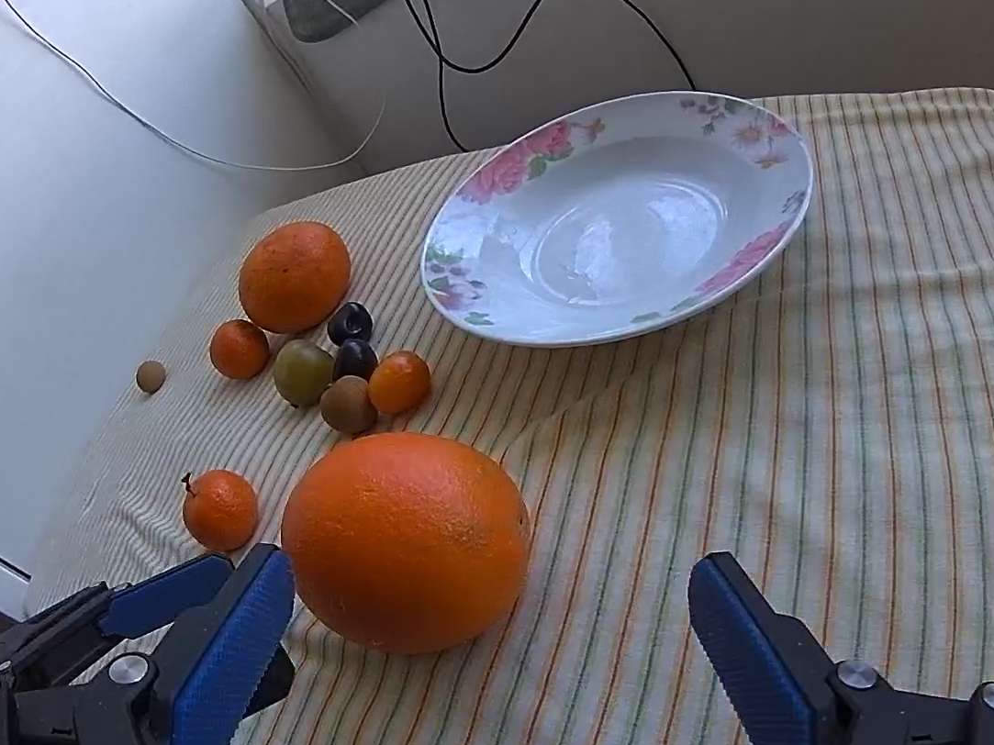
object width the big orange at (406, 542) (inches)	2.6
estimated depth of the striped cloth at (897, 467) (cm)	12.9
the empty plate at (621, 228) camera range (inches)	9.5
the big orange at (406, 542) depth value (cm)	13.1
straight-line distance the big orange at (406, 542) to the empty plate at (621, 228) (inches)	7.0
